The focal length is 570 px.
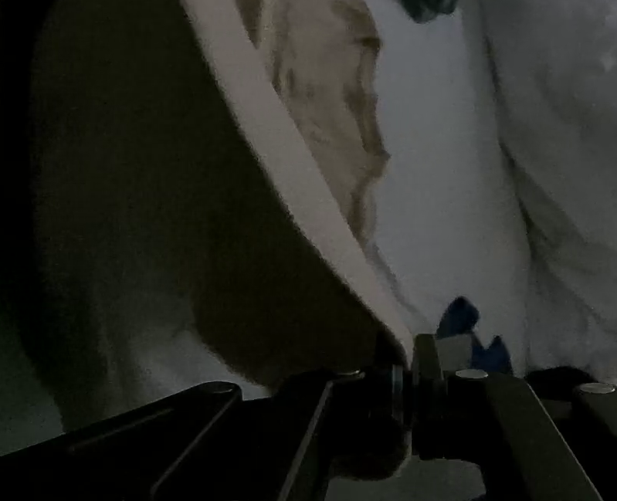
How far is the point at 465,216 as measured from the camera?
0.895 m

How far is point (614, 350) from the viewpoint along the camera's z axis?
956 millimetres

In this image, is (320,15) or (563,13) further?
(563,13)

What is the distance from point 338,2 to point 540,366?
0.734m

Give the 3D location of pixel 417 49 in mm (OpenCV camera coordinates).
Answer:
(160, -305, 830)

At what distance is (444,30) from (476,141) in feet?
0.644

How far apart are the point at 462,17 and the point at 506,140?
0.237 metres

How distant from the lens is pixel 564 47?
915 millimetres

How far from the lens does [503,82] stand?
96.5 cm

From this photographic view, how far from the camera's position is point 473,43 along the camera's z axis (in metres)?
0.957

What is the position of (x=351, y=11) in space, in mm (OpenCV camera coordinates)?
(49, -303, 694)

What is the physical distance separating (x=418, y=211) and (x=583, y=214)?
1.230 feet

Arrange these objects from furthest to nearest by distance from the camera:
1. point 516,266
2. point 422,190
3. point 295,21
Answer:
1. point 516,266
2. point 422,190
3. point 295,21

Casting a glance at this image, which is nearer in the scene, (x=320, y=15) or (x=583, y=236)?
(x=320, y=15)

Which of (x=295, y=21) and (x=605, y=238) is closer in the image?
(x=295, y=21)

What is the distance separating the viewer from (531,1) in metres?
0.920

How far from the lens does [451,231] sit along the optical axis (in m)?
0.860

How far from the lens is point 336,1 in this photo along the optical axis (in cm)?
67.9

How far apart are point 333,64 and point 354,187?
0.503 ft

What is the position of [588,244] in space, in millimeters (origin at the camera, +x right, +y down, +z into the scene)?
(507, -6, 968)

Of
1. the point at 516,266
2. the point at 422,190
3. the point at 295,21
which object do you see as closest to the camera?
the point at 295,21

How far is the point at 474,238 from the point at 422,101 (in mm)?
239

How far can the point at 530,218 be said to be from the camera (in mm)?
1014
